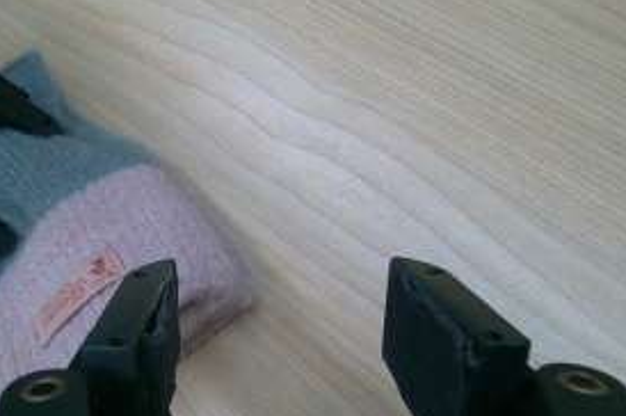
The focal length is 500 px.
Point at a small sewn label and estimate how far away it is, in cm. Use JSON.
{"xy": [101, 273], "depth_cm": 14.9}
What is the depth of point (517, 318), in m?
0.152
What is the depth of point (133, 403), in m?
0.070
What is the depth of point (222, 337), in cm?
16.4
